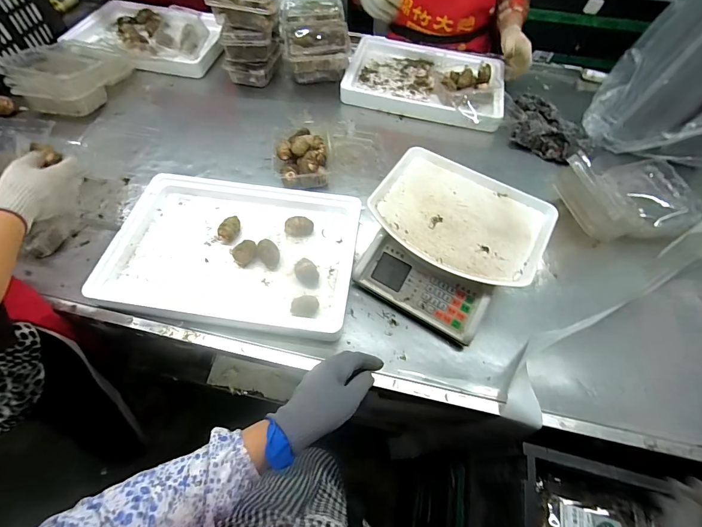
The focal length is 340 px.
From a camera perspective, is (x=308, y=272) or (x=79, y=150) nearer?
(x=308, y=272)

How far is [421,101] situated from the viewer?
0.995 meters

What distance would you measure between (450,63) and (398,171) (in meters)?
0.635

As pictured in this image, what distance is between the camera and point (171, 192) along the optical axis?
0.754 meters

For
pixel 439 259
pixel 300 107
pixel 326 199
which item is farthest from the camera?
pixel 300 107

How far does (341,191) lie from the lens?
0.819 metres

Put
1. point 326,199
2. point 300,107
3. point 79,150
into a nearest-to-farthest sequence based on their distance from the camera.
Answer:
point 326,199 < point 79,150 < point 300,107

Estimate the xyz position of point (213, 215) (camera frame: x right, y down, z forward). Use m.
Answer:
(-0.295, -0.103, 0.739)

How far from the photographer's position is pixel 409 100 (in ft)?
3.232

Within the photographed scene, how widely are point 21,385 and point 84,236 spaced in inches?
12.26

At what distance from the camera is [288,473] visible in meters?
0.616

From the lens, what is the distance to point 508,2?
106.0cm

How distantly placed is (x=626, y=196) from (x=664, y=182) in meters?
0.108

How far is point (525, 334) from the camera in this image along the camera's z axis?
0.644 meters

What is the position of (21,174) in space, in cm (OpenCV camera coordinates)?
(-50.9, -13.8, 53.2)

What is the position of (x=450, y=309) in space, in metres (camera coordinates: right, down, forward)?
(0.175, 0.079, 0.605)

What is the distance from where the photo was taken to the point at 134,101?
1003mm

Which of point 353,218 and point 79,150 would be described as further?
point 79,150

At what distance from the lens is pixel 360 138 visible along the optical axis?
894mm

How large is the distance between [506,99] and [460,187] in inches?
20.38

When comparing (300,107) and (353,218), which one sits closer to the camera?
(353,218)

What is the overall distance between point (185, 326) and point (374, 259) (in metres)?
0.351

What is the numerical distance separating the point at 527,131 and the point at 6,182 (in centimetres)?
110.6
